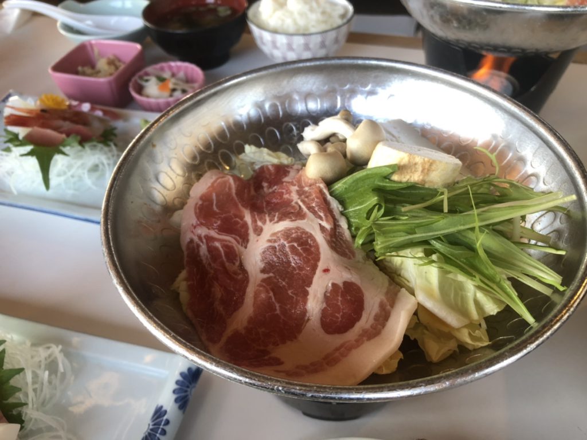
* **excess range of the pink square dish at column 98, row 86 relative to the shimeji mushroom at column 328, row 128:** 0.12 metres
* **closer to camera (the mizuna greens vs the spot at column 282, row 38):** the mizuna greens
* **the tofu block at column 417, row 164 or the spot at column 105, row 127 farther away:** the spot at column 105, row 127
